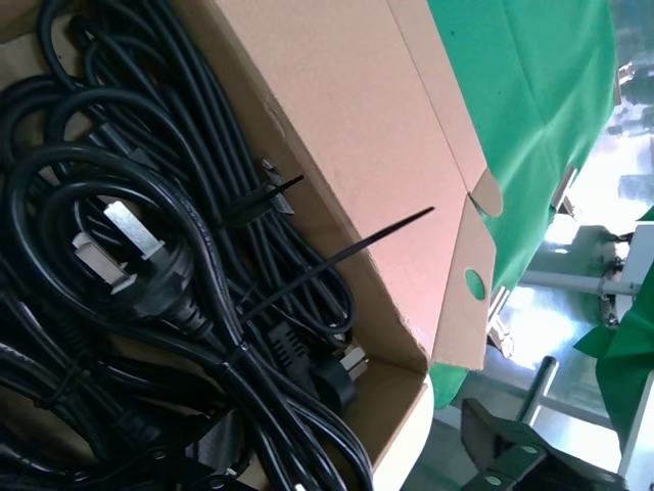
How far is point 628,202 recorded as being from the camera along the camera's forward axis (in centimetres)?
347.7

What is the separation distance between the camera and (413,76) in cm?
29.4

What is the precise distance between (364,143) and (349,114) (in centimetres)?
1.7

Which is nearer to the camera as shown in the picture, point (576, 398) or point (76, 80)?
point (76, 80)

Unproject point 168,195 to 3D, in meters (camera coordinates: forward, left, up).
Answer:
(0.141, 0.057, 0.018)

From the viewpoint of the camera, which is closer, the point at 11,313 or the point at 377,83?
the point at 11,313

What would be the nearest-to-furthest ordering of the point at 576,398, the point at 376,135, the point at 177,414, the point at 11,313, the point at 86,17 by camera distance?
1. the point at 11,313
2. the point at 86,17
3. the point at 177,414
4. the point at 376,135
5. the point at 576,398

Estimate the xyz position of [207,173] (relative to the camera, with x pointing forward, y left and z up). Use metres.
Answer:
(0.172, 0.052, 0.032)

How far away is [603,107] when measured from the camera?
1.835 ft

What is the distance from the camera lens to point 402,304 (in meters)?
0.219

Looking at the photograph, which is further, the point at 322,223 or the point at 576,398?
the point at 576,398

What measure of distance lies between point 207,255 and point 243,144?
5.6 cm

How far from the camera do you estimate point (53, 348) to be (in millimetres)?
135

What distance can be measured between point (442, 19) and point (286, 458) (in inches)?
13.32

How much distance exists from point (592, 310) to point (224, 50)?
329.1 cm

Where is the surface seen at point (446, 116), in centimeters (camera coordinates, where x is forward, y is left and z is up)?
(32.8, -9.6, 10.8)

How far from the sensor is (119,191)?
139 mm

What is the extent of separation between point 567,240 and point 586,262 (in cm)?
34.4

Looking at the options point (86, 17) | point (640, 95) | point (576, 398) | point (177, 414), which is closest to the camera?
point (86, 17)

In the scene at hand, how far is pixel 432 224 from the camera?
277mm

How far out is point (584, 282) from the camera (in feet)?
4.724

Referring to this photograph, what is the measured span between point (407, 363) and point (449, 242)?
100 mm

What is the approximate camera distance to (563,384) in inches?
97.24
